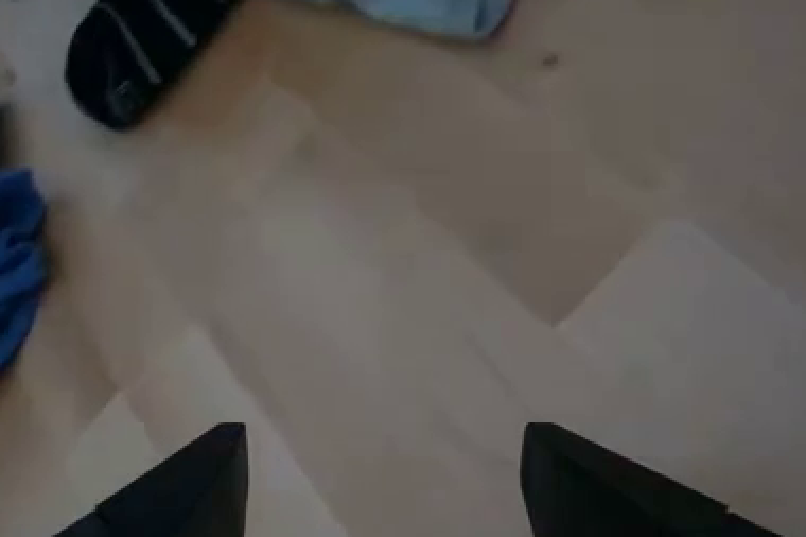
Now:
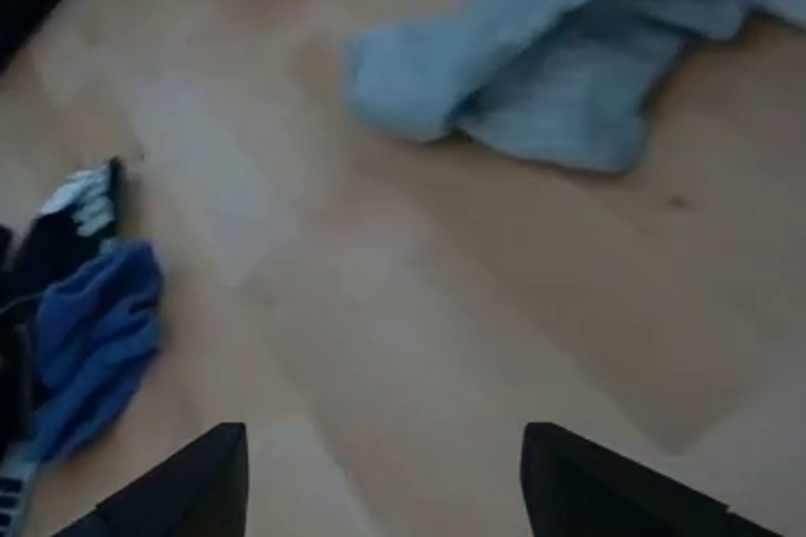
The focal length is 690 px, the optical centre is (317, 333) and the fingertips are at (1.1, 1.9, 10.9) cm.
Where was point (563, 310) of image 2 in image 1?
[444, 188]
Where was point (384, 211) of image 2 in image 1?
[266, 104]
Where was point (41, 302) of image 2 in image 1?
out of view
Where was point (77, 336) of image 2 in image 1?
out of view
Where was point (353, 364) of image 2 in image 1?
[244, 272]
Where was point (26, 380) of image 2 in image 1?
out of view
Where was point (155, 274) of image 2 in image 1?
[37, 203]
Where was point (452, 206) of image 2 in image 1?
[333, 90]
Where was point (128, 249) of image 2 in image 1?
[1, 178]
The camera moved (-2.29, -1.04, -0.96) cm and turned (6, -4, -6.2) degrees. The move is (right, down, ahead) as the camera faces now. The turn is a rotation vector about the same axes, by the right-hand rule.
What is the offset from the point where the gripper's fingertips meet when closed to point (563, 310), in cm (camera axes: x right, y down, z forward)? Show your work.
Match in image 1: (444, 188)
Lens distortion: small
Corrected for the turn = (444, 188) rotated by (-6, 4, 6.2) degrees = (503, 277)
Disparity in x = 503 − 563 = -60 px
Pixels from centre = 503 − 317 = 186 px
Depth = (focal length × move right − pixels from centre × move ahead) ÷ disparity = (690 × (-2.29) − 186 × (-0.96)) ÷ (-60) = (-1580.1 − (-178.56)) ÷ (-60) = -1401.54 ÷ (-60) = 23.4 cm
Right of the camera = (x − centre x) × depth ÷ focal length = (563 − 317) × 23.4 ÷ 690 = 8.3 cm
Down from the camera = (y − centre y) × depth ÷ focal length = (310 − 333) × 23.4 ÷ 690 = -0.8 cm
Offset = (right, down, depth) − fingertips = (8.3, -0.8, 23.4) − (1.1, 1.9, 10.9) = (7.2, -2.7, 12.5) cm
Would closing now pinch that exact spot? no
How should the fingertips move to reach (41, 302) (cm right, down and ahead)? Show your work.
Match in image 1: out of view, so can't triangulate
Depth ≈ 31.0 cm
Right of the camera = (x − centre x) × depth ÷ focal length = (41 − 317) × 31.0 ÷ 690 = -12.4 cm
Down from the camera = (y − centre y) × depth ÷ focal length = (302 − 333) × 31.0 ÷ 690 = -1.4 cm
Offset = (right, down, depth) − fingertips = (-12.4, -1.4, 31.0) − (1.1, 1.9, 10.9) = (-13.5, -3.3, 20.1) cm
Would closing now pinch that exact spot? no
